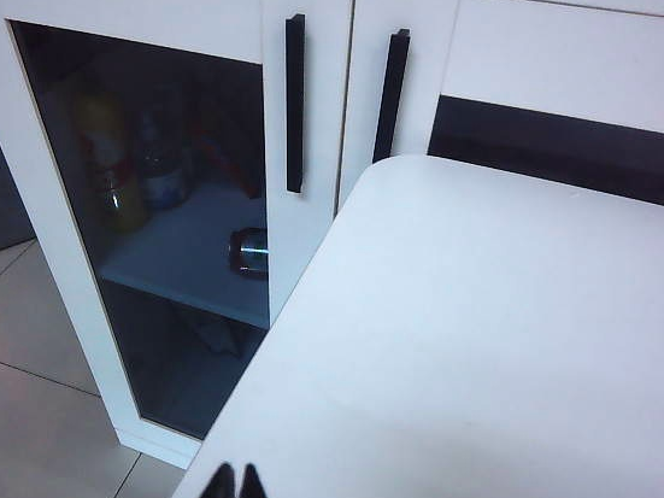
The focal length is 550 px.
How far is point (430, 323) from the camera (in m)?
0.29
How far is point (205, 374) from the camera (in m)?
1.05
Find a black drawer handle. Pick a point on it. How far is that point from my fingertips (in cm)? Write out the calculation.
Where the fingertips would meet: pixel (234, 476), depth ≈ 9.6 cm
Black drawer handle: pixel (295, 24), depth ≈ 38.6 cm
Ahead = object depth - fingertip depth = 38.6 - 9.6 = 29.0 cm
Right of the fingertips ≈ 1.6 cm
Down from the fingertips ≈ -20.5 cm
Distance = √(ahead² + right² + down²) = √(29.0² + 1.6² + (-20.5)²) = 35.6 cm
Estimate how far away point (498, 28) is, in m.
0.35
